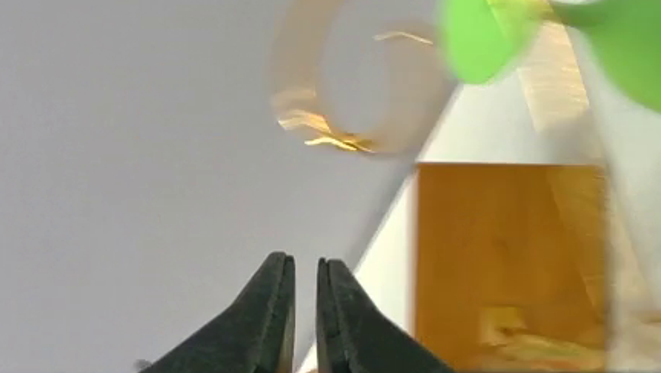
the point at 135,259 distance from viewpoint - 699 millimeters.
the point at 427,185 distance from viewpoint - 426 millimeters.
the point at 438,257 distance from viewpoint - 425 millimeters.
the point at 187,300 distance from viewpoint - 769 millimeters.
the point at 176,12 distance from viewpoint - 508 millimeters.
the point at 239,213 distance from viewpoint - 685 millimeters.
